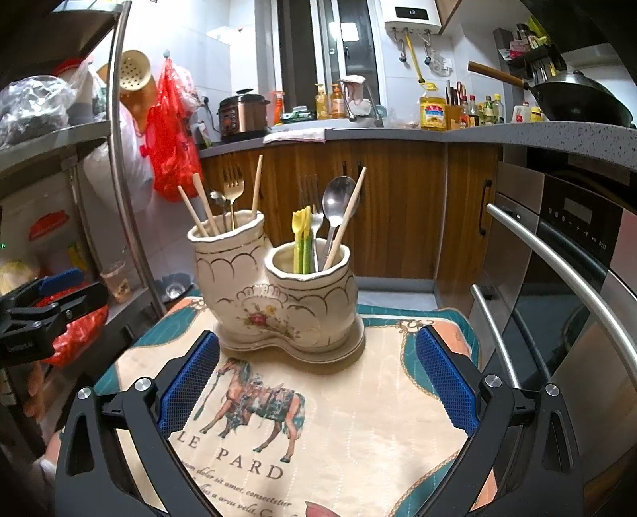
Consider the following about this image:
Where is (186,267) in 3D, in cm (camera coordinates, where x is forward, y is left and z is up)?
(112.0, 67.3, -2.1)

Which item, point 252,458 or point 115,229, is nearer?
point 252,458

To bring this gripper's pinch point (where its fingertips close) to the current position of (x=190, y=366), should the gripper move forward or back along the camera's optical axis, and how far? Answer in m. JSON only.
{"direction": "back", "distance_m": 0.050}

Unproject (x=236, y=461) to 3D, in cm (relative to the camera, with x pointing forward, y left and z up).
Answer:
(15.2, 7.2, -17.4)

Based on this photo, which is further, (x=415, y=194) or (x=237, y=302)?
(x=415, y=194)

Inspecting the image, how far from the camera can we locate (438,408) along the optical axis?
0.600 ft

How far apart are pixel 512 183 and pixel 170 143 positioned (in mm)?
1129

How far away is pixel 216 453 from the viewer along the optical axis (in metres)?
0.158

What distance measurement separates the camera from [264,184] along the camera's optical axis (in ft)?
3.597

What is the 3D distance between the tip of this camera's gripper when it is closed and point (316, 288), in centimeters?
8.0

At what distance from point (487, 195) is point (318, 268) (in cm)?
52.9

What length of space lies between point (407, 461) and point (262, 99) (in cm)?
145.9

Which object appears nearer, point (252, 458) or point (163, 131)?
point (252, 458)

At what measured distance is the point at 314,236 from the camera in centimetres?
26.4

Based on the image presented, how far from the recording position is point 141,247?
49.6 centimetres

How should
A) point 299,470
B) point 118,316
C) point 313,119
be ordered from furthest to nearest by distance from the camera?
point 313,119 > point 118,316 > point 299,470

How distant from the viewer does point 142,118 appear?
2.030 feet

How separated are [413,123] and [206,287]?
1428 millimetres

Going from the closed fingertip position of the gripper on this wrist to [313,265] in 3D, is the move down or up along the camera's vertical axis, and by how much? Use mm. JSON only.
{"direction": "up", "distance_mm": 34}

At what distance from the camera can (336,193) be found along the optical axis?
25.1 centimetres

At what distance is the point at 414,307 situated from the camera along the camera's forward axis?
110.0cm

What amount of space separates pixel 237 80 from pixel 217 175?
0.764 meters

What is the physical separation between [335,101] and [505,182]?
1.324 metres

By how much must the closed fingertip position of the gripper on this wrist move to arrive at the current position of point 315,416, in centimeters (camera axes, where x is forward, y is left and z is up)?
(6.9, 0.4, -10.7)

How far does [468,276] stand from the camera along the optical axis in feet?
2.199

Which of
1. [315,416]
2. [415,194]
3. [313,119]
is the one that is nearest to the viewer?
[315,416]

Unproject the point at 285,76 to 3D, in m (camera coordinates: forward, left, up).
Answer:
(1.405, 0.246, 1.361)
